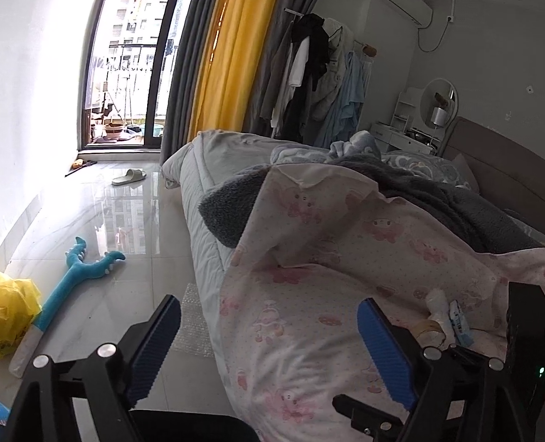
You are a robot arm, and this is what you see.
### Is the spot at pixel (264, 336) nearer to the camera than the spot at pixel (85, 133), or the other way round?
the spot at pixel (264, 336)

### Compared with the spot at pixel (290, 404), is the spot at pixel (370, 326) farther from the camera? (Y/N)
N

### How far is it from the spot at pixel (290, 404) over to the spot at pixel (264, 336)?
4 inches

### Let me know the depth of the spot at pixel (161, 44).
59 inches

### Judging by depth only, is the spot at pixel (284, 299) nearer to the viewer than the spot at pixel (246, 73)? (Y/N)
Y

### What distance is there between the spot at pixel (370, 326) and the spot at pixel (85, 133)?
93 inches

